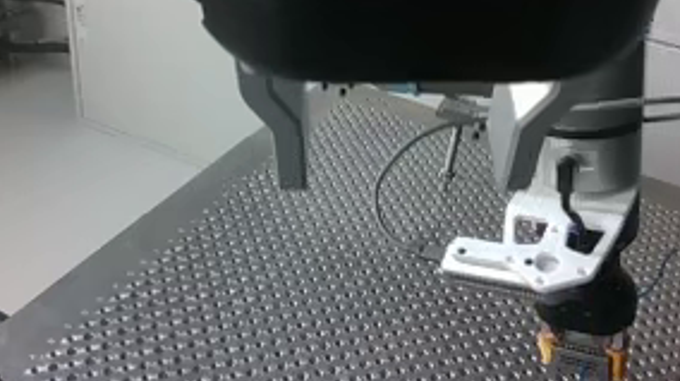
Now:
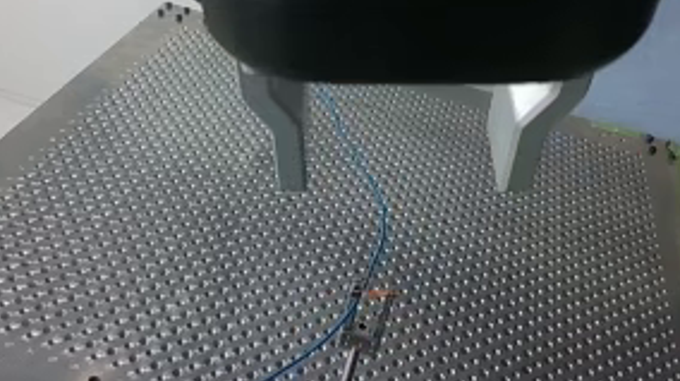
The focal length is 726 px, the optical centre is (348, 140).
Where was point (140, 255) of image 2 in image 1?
[279, 352]
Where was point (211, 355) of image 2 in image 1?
out of view
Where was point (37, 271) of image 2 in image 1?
[170, 360]
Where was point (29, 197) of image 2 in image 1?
[173, 273]
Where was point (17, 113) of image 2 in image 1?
[183, 175]
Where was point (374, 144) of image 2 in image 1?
hidden
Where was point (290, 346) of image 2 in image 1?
out of view
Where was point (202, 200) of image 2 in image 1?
[351, 292]
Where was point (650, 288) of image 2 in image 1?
out of view
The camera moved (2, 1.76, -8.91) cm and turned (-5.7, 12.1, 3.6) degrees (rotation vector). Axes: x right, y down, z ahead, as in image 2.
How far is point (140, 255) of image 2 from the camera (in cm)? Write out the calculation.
In image 1: (279, 352)
Lens distortion: small
Without the rotation = (279, 352) rotated by (5.7, -12.1, -3.6) degrees = (134, 291)
Parallax in y = 291 − 255 = 36 px
Pixels from centre = 291 − 140 = 151 px
Depth = (focal length × move down − pixels from centre × move ahead) / parallax = (726 × 1.76 − 151 × (-8.91)) / 36 = (1277.76 − (-1345.41)) / 36 = 2623.17 / 36 = 72.9 cm
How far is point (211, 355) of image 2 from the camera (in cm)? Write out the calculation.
In image 1: out of view, so can't triangulate
Estimated depth ≈ 64.2 cm
